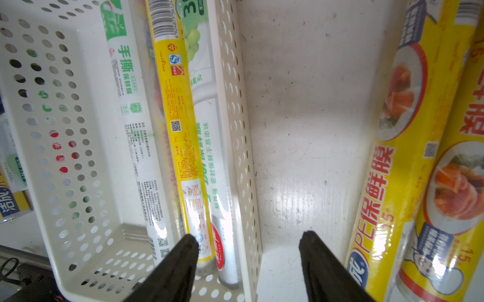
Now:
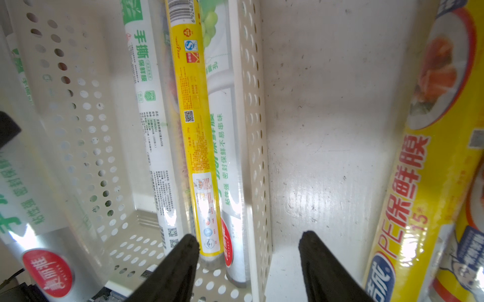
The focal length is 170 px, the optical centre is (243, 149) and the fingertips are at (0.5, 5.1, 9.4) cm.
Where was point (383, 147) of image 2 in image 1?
[358, 155]
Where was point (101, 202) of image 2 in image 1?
[84, 219]
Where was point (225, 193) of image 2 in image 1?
[214, 197]
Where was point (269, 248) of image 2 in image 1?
[258, 248]
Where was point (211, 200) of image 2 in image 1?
[201, 206]
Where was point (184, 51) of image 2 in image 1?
[169, 64]
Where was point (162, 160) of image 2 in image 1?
[149, 170]
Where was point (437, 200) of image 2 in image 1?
[401, 202]
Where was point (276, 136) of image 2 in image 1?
[264, 143]
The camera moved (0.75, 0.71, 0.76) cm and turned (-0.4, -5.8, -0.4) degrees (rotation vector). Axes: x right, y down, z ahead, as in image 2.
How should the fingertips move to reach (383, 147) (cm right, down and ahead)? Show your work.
Match in image 1: (358, 155)
Lens distortion: small
With the camera's turn undone = (358, 155) rotated by (0.4, 5.8, 0.4) degrees = (385, 155)
Parallax in y = 155 - 147 = 8 px, too small to triangulate
Depth by eye ~ 15.1 cm
Right of the camera = (x - centre x) * depth / focal length = (383 - 243) * 15.1 / 170 = 12.4 cm
Down from the camera = (y - centre y) * depth / focal length = (147 - 149) * 15.1 / 170 = -0.2 cm
Offset = (right, down, depth) - fingertips = (12.4, -0.2, 15.1) - (0.5, 5.1, 9.4) = (11.9, -5.3, 5.7) cm
If I closed now, would that point be between the fingertips? no
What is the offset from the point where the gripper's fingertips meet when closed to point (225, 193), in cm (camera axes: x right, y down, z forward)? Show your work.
Match in image 1: (214, 197)
Lens distortion: small
With the camera's turn undone = (214, 197) rotated by (0.4, 5.8, 0.4) degrees = (231, 195)
Parallax in x = 231 - 225 = 6 px, too small to triangulate
Depth by eye ~ 16.1 cm
Right of the camera ~ -1.7 cm
Down from the camera ~ 3.9 cm
Offset = (right, down, depth) - fingertips = (-1.7, 3.9, 16.1) - (0.5, 5.1, 9.4) = (-2.2, -1.2, 6.7) cm
If I closed now, would that point be between the fingertips? no
